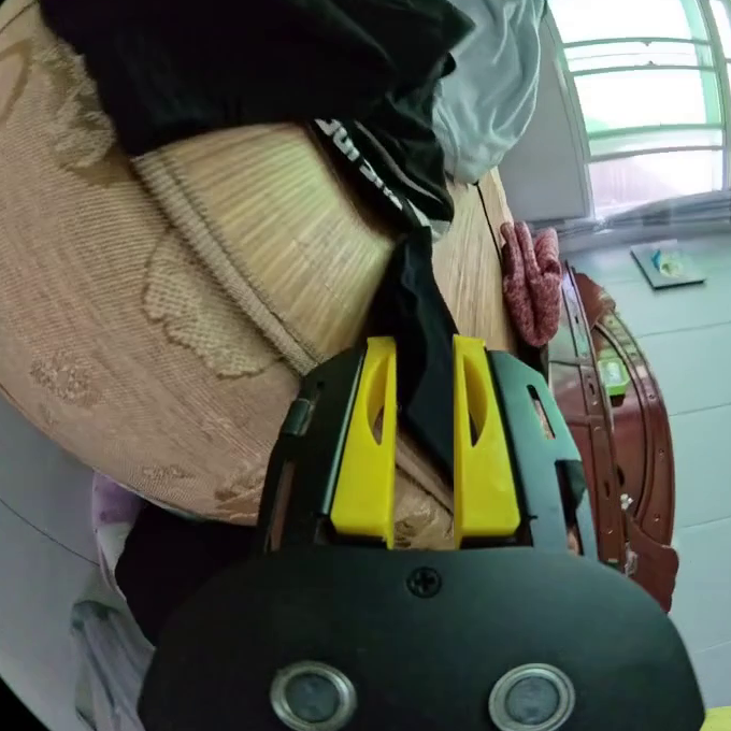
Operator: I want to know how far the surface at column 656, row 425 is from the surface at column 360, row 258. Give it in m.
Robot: Roughly 1.647 meters.
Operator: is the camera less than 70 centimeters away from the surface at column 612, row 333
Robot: No
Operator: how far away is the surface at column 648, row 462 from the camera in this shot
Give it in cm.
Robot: 93.9 centimeters, roughly.
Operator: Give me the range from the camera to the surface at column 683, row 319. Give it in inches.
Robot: About 48.1 inches from the camera.
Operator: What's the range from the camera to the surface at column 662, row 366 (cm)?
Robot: The depth is 119.5 centimeters.
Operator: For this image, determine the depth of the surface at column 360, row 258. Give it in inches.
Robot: Approximately 8.0 inches.
